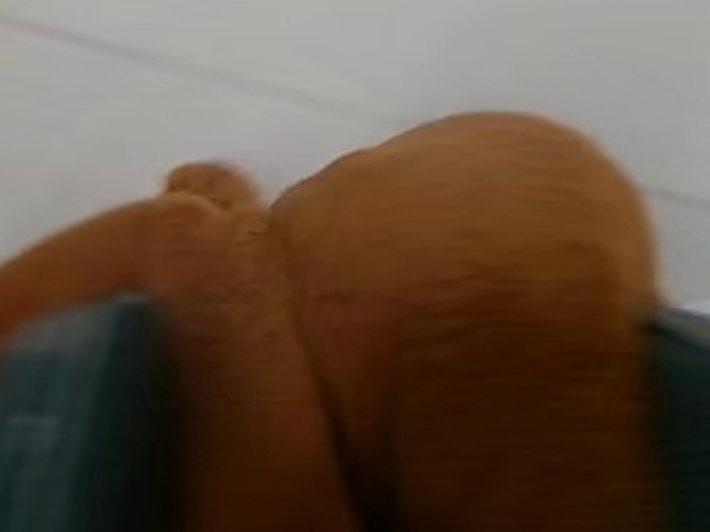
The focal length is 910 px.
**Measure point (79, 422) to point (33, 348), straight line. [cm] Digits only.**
1.6

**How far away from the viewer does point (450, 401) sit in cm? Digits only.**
9.1

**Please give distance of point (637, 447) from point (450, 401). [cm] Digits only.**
1.8

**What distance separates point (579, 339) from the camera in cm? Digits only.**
9.1

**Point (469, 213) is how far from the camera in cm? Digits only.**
9.8

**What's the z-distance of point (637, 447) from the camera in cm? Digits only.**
9.0

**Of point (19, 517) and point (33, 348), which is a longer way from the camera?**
point (33, 348)

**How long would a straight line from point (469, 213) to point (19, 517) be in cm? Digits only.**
5.6

